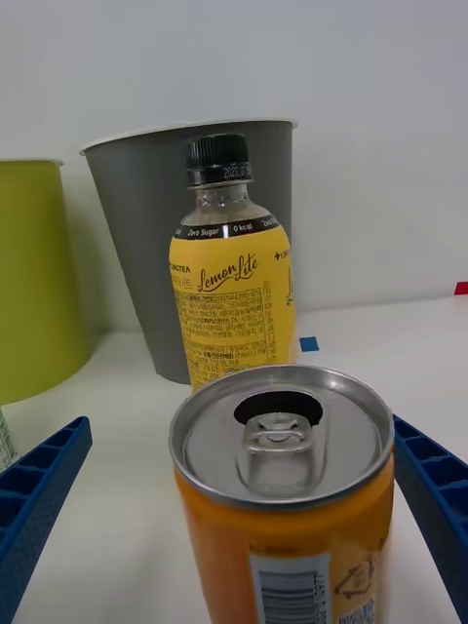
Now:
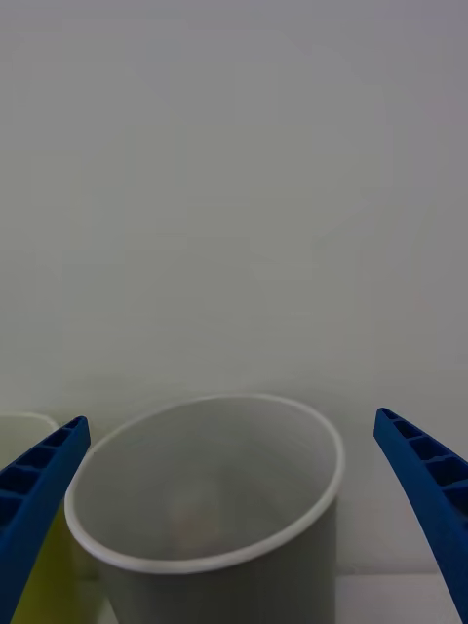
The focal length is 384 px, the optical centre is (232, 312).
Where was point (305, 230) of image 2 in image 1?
out of view
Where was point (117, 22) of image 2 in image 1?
out of view
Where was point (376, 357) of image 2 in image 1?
[323, 99]
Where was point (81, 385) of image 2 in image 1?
[75, 133]
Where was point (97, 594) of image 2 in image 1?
[94, 337]
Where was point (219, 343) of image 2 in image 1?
[195, 87]
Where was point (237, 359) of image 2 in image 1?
[210, 103]
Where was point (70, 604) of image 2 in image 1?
[76, 301]
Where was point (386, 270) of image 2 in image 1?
[332, 14]
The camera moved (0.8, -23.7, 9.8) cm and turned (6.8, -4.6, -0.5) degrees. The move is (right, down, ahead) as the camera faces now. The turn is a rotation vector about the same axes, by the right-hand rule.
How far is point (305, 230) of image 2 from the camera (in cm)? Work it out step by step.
Same point in image 1: out of view, so can't triangulate
Depth ≈ 34.0 cm
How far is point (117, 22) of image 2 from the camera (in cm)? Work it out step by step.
Same point in image 1: out of view, so can't triangulate
Depth ≈ 31.3 cm
